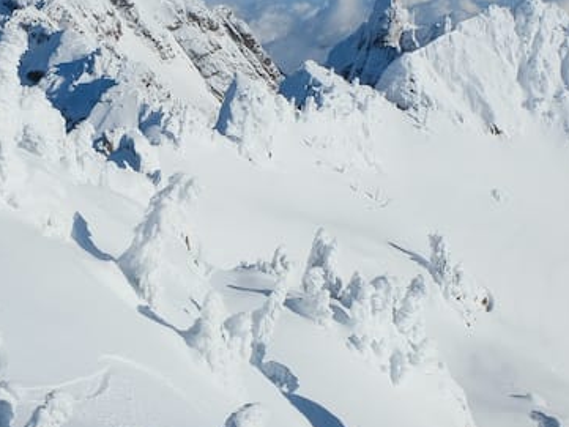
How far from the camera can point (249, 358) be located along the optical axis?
3175 centimetres

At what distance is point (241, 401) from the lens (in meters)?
26.8

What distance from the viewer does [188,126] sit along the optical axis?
72.1 m

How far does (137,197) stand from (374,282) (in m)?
15.3

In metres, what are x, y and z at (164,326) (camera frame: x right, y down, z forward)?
(-4.44, 4.17, 27.96)

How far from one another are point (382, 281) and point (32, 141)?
21.6 m

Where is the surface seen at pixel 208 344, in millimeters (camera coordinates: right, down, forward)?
(-2765, 4699, 27492)

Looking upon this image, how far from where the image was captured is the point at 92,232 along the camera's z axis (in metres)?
32.1

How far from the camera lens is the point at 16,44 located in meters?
31.2

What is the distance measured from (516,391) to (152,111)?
41.7 meters

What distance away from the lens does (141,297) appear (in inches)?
1142

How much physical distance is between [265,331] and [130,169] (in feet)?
85.5

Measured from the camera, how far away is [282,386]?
1251 inches

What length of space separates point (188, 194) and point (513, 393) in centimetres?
3244

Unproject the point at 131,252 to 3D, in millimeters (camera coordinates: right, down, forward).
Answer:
(-6045, 1546, 29719)

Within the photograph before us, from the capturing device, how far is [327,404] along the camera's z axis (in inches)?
1261

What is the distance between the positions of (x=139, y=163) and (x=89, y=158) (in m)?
15.2

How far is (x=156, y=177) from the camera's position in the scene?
60247mm
